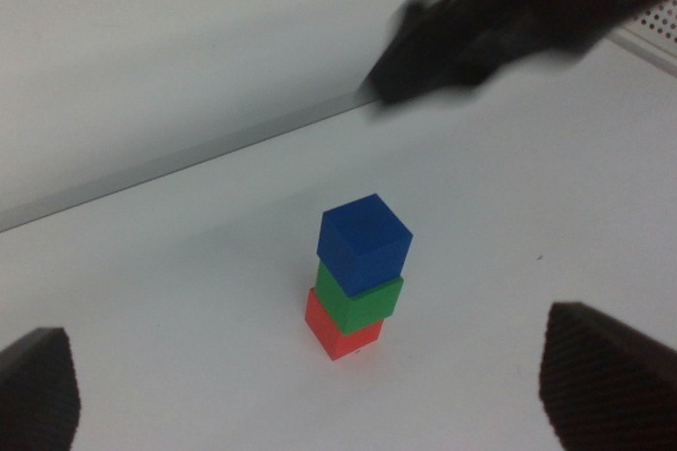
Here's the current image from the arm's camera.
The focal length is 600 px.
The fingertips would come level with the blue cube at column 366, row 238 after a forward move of 30 cm.
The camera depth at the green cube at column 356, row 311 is 47 cm.
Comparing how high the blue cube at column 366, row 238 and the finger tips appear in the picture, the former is higher.
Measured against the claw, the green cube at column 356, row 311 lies right.
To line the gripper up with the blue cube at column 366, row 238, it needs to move 6 cm right.
